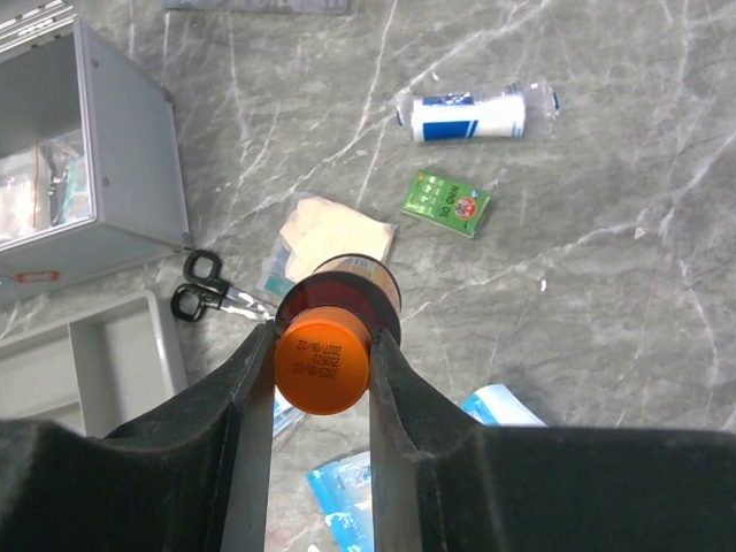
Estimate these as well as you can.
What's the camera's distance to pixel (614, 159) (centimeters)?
about 36.7 cm
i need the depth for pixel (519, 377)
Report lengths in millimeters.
about 362 mm
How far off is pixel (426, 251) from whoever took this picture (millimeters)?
about 388 mm
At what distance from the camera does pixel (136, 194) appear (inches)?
about 14.5 in
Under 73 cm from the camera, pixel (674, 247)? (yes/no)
yes
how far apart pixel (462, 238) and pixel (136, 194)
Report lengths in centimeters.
about 25.0 cm
